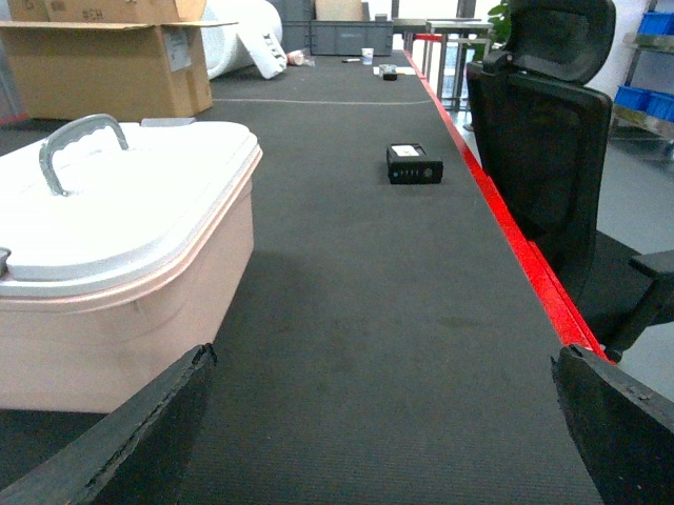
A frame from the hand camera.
Measured from the camera, the closer of the spot at [517, 397] and the spot at [393, 250] is the spot at [517, 397].
In this image, the depth of the spot at [62, 256] is roughly 24.5 centimeters.
Seen from the camera, the spot at [205, 189] lies at a depth of 34.5 centimeters.
Relative to the camera, the spot at [238, 433] sits at a depth of 33.5 centimeters.
Checking the spot at [241, 460] against the spot at [15, 345], the one with less depth is the spot at [15, 345].
A string stretched from the spot at [205, 189] to the spot at [241, 460] would measure 21.3 centimeters.
The estimated distance from the spot at [15, 345] to the spot at [393, 250] is 42.2 centimeters.
